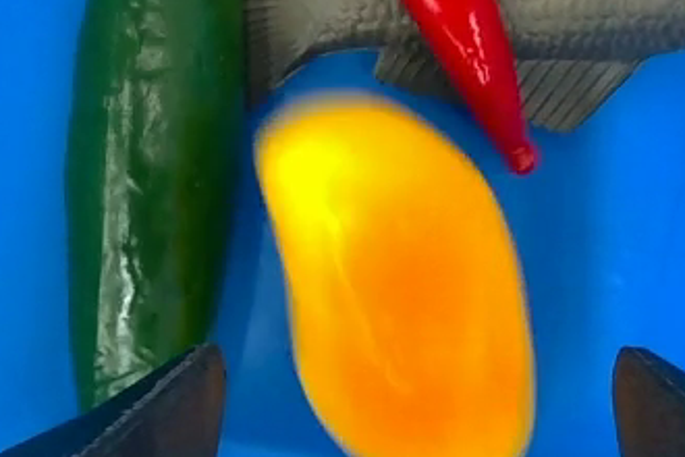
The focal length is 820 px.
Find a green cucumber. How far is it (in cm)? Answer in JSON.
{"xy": [160, 55], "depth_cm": 21.7}
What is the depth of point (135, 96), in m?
0.22
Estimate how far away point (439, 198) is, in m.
0.21
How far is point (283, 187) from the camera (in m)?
0.20
